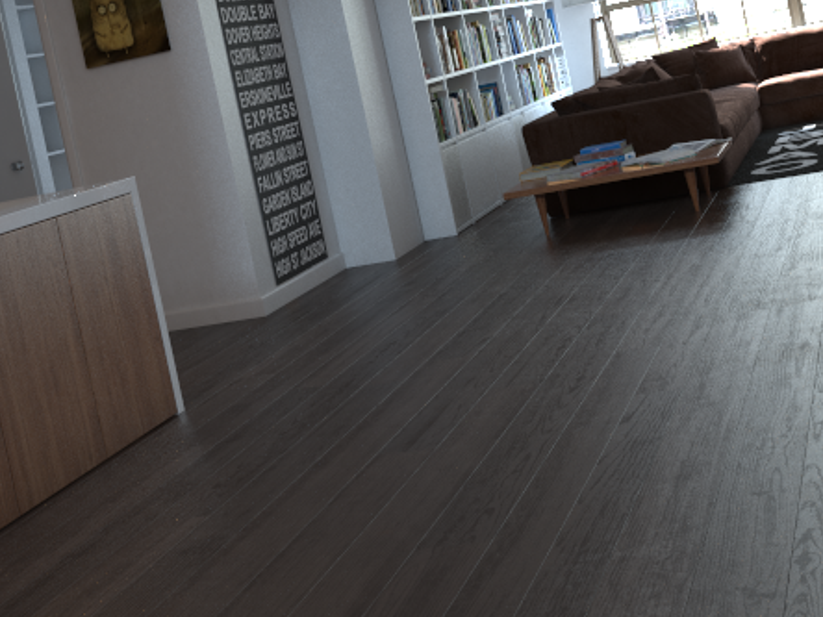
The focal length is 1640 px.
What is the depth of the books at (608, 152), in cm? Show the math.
Opposite edges: (574, 158), (634, 151)
Physical size ≈ 33.4 cm
Size in pixels = √((634 - 574)² + (158 - 151)²) = 60 px
Distance from the camera = focal length · physical size / size in pixels = 1640 · 33.4 / 60 = 912.9 cm
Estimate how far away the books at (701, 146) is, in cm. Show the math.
Opposite edges: (674, 152), (725, 139)
Physical size ≈ 27.8 cm
Size in pixels = √((725 - 674)² + (152 - 139)²) = 53 px
Distance from the camera = focal length · physical size / size in pixels = 1640 · 27.8 / 53 = 860.2 cm
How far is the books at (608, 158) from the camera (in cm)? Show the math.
Opposite edges: (573, 158), (636, 156)
Physical size ≈ 34.3 cm
Size in pixels = √((636 - 573)² + (158 - 156)²) = 63 px
Distance from the camera = focal length · physical size / size in pixels = 1640 · 34.3 / 63 = 892.9 cm
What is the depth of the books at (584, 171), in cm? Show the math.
Opposite edges: (548, 178), (620, 162)
Physical size ≈ 38.6 cm
Size in pixels = √((620 - 548)² + (178 - 162)²) = 74 px
Distance from the camera = focal length · physical size / size in pixels = 1640 · 38.6 / 74 = 855.5 cm
